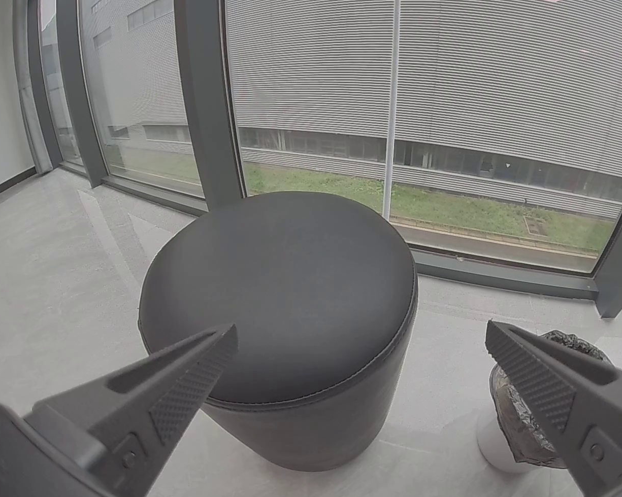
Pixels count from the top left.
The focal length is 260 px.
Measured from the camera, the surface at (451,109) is 21.9 inches away.
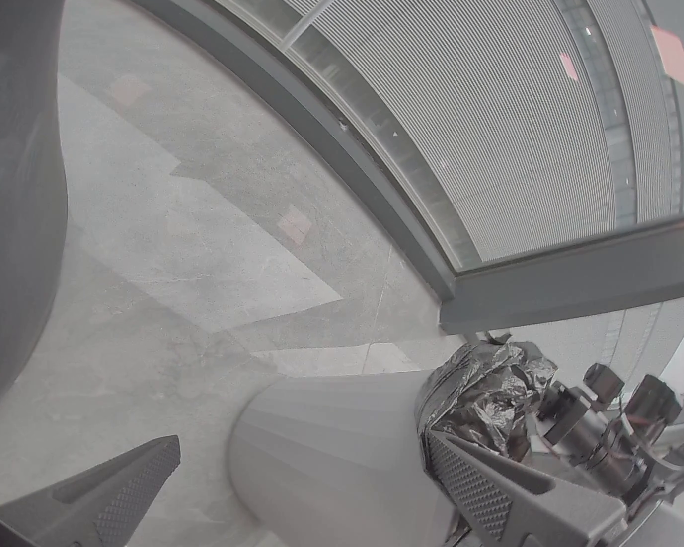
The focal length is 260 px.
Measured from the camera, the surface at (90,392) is 5.5 inches away.
